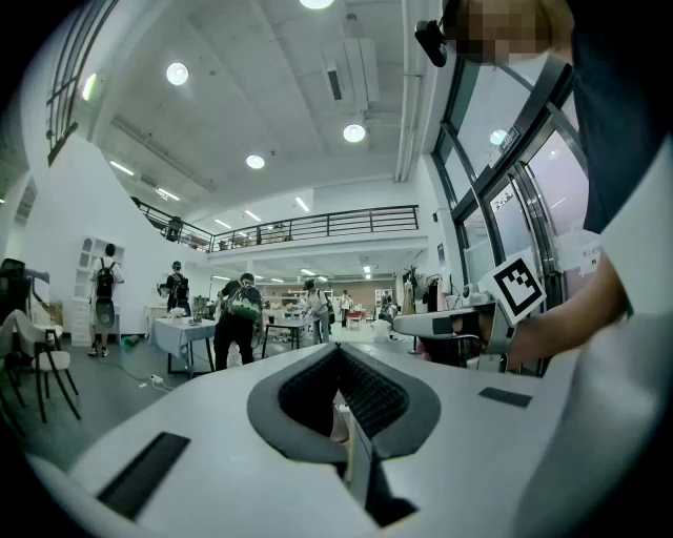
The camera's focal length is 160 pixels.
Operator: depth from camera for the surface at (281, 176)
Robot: 233.0 in
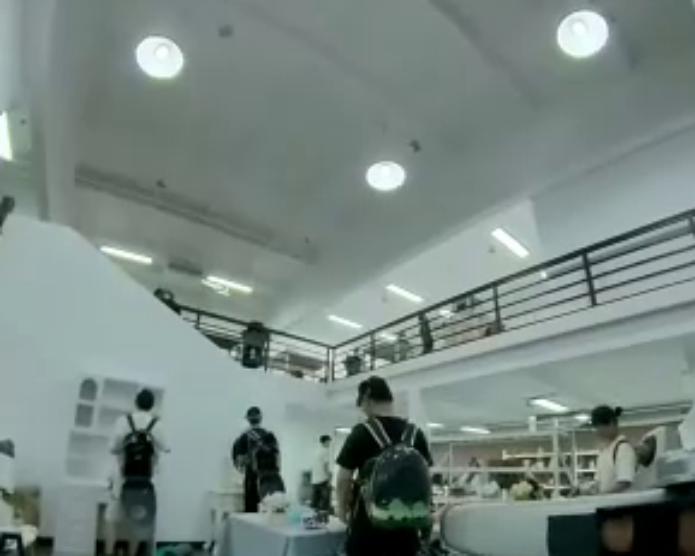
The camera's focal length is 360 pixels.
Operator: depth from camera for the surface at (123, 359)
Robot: 160.0 in
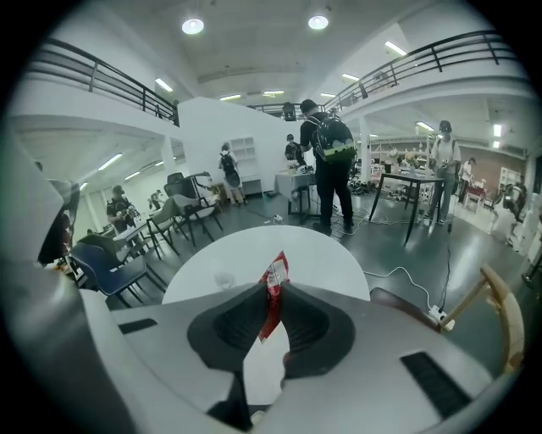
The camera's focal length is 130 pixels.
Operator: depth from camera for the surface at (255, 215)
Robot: 109.0 in
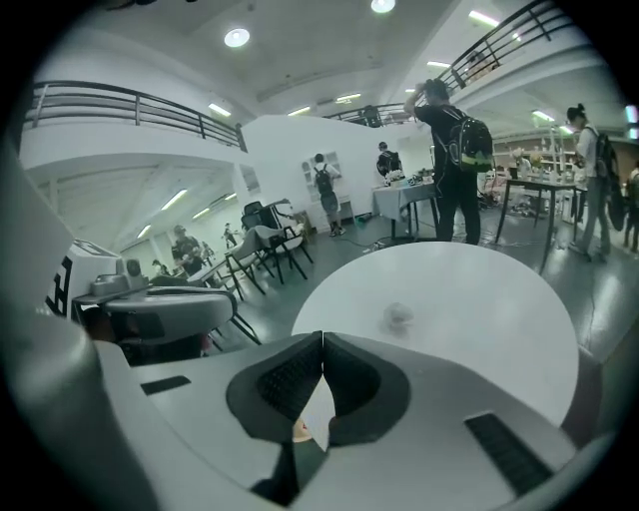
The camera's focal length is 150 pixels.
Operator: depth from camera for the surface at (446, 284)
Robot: 10.6 in
